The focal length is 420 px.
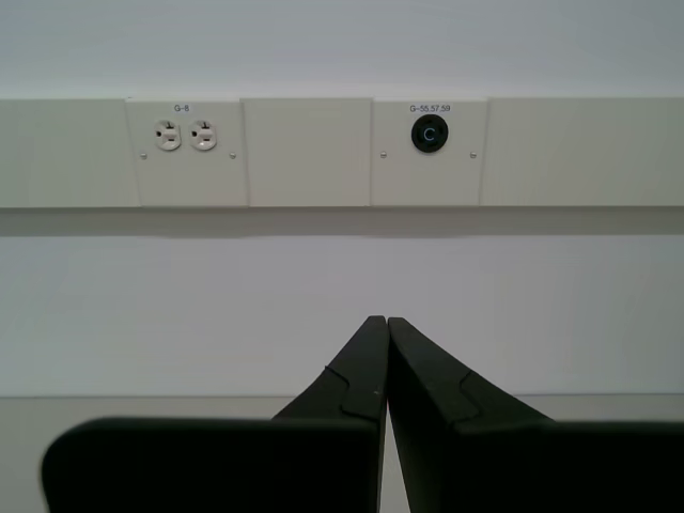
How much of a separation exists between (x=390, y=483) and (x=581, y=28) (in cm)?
57.4

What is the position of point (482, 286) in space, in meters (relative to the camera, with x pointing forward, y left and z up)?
(0.582, -0.185, -0.038)

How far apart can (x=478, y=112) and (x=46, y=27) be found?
509 mm

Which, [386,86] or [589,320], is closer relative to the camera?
[386,86]

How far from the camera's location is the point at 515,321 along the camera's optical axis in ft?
1.960

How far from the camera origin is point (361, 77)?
1.623ft

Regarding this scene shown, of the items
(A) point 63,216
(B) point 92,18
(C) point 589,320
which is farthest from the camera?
(C) point 589,320

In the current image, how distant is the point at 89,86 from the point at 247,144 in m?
0.208

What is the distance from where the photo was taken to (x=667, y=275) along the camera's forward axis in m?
0.582

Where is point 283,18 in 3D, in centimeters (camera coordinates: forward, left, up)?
(47.6, 7.7, 27.9)

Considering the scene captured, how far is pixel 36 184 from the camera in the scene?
49.9 centimetres

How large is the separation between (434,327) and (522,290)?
0.133m

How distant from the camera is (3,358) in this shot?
604 millimetres

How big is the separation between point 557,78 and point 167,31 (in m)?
0.465

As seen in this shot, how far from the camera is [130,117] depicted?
471 millimetres

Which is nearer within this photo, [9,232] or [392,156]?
[392,156]

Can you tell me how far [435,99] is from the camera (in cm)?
47.1

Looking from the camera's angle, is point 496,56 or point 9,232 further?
point 9,232

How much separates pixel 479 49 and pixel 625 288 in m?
0.387

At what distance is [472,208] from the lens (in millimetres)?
550

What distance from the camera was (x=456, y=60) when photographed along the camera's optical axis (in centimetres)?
49.1

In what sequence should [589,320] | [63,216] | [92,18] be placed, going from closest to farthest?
1. [92,18]
2. [63,216]
3. [589,320]

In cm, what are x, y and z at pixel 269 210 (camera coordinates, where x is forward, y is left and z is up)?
(54.6, 10.5, 6.5)
